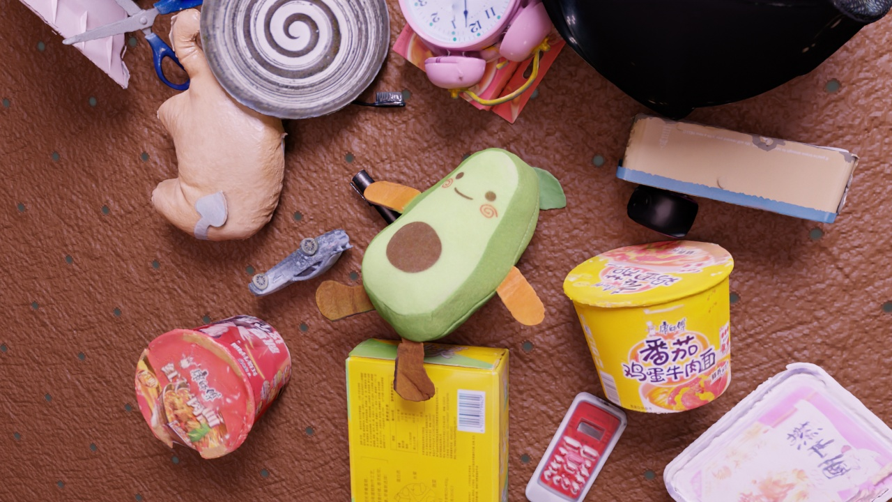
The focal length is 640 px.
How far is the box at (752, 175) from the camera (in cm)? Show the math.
Opposite edges: (627, 143), (848, 189)
Actual size ≈ 18.6 cm
Size in the image = √((848 - 627)² + (189 - 143)²) = 226 px
Depth = focal length × actual size / size in the image = 640 × 18.6 / 226 = 52.7 cm
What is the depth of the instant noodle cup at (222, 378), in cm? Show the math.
Opposite edges: (134, 377), (290, 376)
Actual size ≈ 16.8 cm
Size in the image = √((290 - 134)² + (377 - 376)²) = 156 px
Depth = focal length × actual size / size in the image = 640 × 16.8 / 156 = 68.9 cm
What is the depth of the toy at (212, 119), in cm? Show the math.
Opposite edges: (198, 10), (182, 230)
Actual size ≈ 22.4 cm
Size in the image = √((198 - 182)² + (230 - 10)²) = 221 px
Depth = focal length × actual size / size in the image = 640 × 22.4 / 221 = 64.9 cm
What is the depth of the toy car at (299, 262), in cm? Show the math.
Opposite edges: (257, 296), (344, 230)
Actual size ≈ 11.4 cm
Size in the image = √((344 - 257)² + (296 - 230)²) = 109 px
Depth = focal length × actual size / size in the image = 640 × 11.4 / 109 = 66.9 cm
